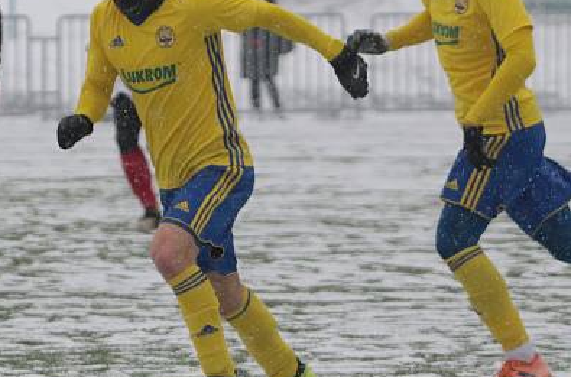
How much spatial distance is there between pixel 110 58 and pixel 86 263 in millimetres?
8237

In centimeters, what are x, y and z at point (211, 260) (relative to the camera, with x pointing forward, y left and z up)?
(1356, 23, -23)

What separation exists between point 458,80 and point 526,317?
3.92m

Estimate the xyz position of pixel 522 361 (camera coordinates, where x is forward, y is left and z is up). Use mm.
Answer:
(14107, -776, -568)

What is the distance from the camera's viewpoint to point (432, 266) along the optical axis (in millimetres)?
21723

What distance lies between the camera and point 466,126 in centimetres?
1387

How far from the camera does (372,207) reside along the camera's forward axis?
28062mm

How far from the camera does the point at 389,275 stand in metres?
20.9

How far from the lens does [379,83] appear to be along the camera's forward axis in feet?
187

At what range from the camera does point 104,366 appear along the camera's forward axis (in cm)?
1542

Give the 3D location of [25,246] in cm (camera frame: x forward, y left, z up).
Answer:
(2361, 143, -32)

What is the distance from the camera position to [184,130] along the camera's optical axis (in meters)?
13.5

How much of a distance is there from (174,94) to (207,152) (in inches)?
8.3

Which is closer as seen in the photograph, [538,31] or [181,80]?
[181,80]

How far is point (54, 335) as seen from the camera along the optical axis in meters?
17.0

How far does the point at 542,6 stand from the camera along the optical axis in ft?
207

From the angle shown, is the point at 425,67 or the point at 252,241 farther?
the point at 425,67

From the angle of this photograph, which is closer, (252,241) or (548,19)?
(252,241)

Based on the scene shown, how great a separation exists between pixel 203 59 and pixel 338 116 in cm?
3574

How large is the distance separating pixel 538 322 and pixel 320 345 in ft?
5.15

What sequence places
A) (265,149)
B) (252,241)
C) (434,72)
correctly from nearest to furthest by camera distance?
1. (252,241)
2. (265,149)
3. (434,72)

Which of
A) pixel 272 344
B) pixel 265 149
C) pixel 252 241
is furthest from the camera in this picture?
pixel 265 149

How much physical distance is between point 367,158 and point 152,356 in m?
20.9
